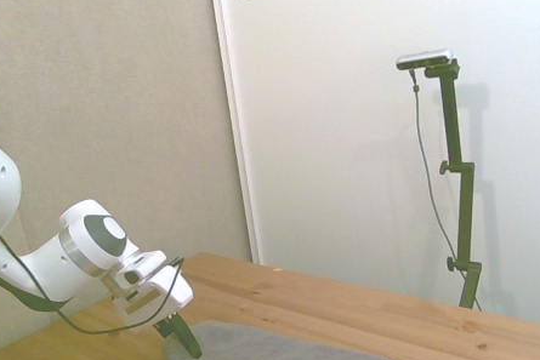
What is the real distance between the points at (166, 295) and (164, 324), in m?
0.103
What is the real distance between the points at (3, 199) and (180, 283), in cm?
33.0
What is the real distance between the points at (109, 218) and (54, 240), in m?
0.091
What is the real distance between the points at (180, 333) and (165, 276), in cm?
12.2
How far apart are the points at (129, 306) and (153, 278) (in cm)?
13.5
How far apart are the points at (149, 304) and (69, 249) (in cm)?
18.7
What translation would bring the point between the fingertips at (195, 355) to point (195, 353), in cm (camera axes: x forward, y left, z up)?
-1.6, -0.3, 1.0
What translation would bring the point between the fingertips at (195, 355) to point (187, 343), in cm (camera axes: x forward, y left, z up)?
-2.3, 1.2, 2.9
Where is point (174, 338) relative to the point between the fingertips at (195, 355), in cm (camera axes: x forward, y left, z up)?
-0.4, 4.0, 3.3
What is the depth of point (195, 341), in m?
0.885
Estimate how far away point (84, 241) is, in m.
0.741
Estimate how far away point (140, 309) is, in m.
0.883
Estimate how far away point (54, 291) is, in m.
0.746
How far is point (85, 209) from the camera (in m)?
0.826
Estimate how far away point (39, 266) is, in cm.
74.2
